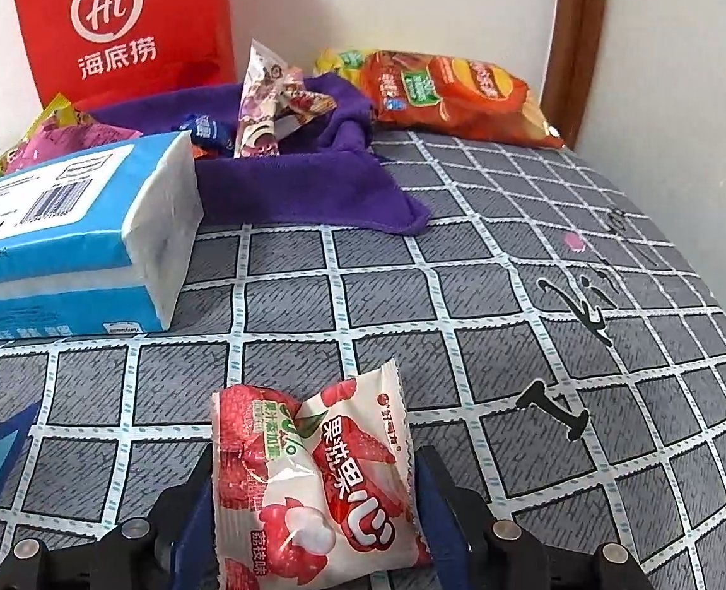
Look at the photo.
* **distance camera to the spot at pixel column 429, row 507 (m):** 0.088
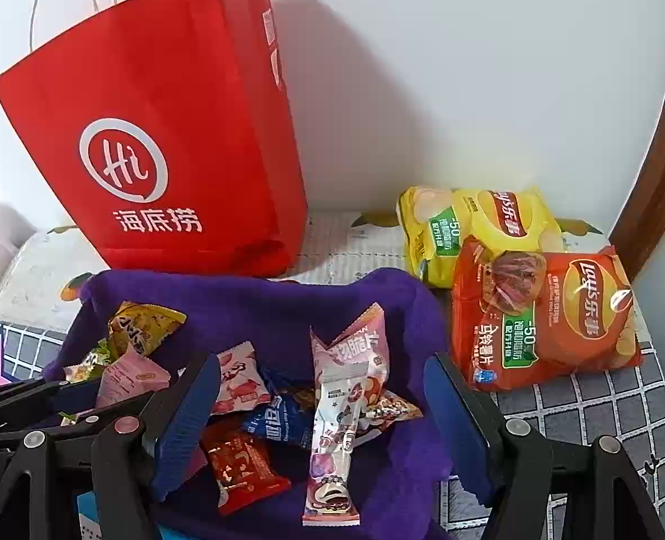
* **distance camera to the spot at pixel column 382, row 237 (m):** 0.361
